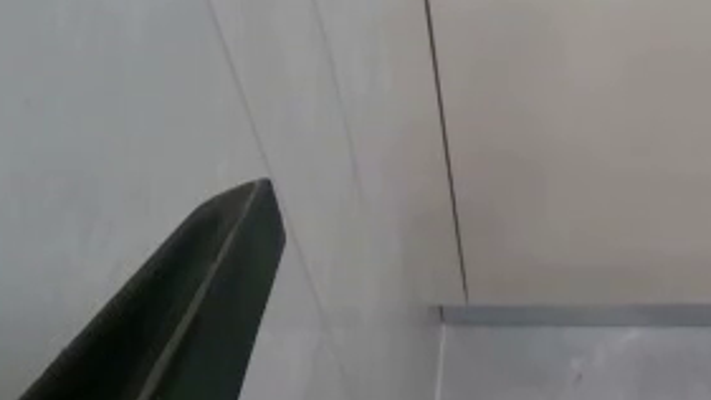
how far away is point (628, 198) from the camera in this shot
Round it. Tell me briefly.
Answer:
In camera coordinates, point (628, 198) has a depth of 58 centimetres.
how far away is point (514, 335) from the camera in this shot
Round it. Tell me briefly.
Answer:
In camera coordinates, point (514, 335) has a depth of 79 centimetres.
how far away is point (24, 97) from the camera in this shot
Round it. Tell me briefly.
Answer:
In camera coordinates, point (24, 97) has a depth of 17 centimetres.
